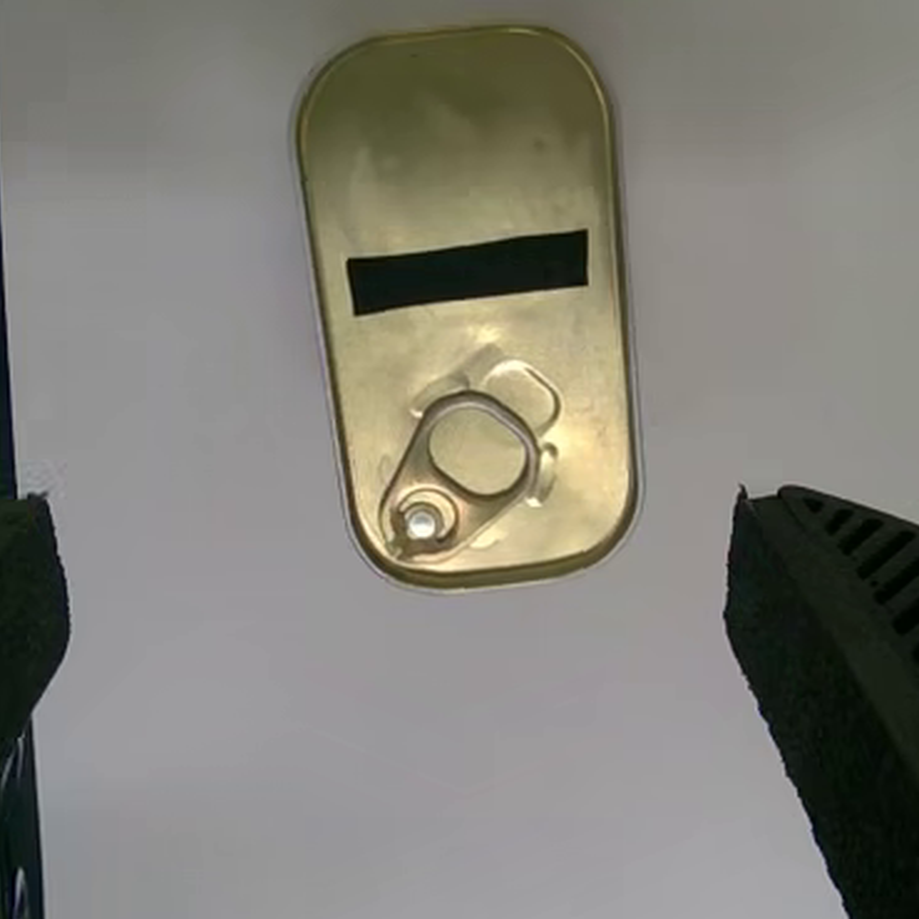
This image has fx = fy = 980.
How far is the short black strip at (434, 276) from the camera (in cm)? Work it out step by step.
Actual span ~ 4.3 cm
Opposite edges: (351, 287), (588, 256)
Span in pixels = sqrt((588 - 351)**2 + (287 - 256)**2) = 239 px
Depth = focal length * actual span / span in pixels = 980 * 4.3 / 239 = 17.6 cm
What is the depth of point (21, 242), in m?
0.21
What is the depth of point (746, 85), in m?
0.21
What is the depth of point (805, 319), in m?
0.23
